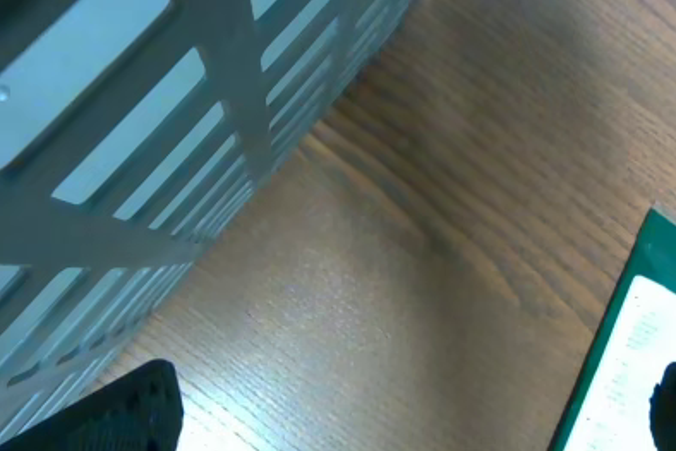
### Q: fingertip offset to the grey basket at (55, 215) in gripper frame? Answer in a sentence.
It's 4.4 centimeters left, 3.9 centimeters up and 0.9 centimeters back.

